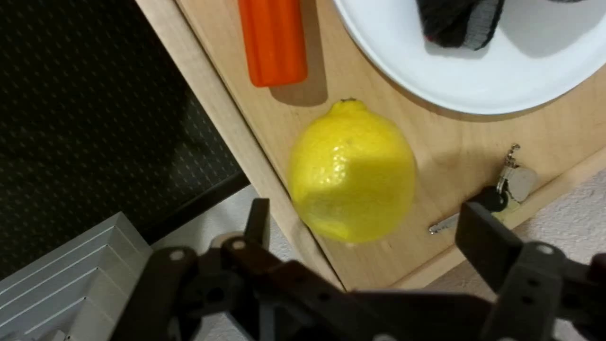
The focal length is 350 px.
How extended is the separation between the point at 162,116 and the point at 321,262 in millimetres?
746

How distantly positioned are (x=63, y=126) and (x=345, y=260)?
2.797 ft

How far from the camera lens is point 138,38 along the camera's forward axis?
0.814 m

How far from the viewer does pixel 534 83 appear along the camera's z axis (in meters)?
0.238

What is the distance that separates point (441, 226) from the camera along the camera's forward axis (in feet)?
0.865

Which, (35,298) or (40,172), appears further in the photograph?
(40,172)

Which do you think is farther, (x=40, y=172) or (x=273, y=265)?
(x=40, y=172)

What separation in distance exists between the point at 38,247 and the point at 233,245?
3.416 ft

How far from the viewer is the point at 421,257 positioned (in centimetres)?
27.1

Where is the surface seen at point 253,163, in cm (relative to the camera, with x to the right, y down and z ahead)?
(-3.5, -0.7, 24.1)

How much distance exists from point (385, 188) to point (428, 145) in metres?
0.090

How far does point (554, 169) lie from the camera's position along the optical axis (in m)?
0.282

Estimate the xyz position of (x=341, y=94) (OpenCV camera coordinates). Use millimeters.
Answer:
(23, -47, 208)

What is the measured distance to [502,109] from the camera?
0.229 m

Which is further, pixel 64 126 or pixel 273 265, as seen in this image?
pixel 64 126

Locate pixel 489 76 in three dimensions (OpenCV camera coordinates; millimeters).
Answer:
(123, -64, 229)

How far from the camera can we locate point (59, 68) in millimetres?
791

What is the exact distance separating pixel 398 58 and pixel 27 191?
3.223 ft

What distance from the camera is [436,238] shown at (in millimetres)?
269

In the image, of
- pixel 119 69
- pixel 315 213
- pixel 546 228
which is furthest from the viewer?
pixel 119 69

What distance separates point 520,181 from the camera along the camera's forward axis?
0.267 meters

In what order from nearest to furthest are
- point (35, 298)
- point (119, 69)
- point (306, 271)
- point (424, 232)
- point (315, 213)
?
point (306, 271) → point (315, 213) → point (424, 232) → point (35, 298) → point (119, 69)

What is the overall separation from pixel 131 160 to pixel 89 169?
10.1 centimetres
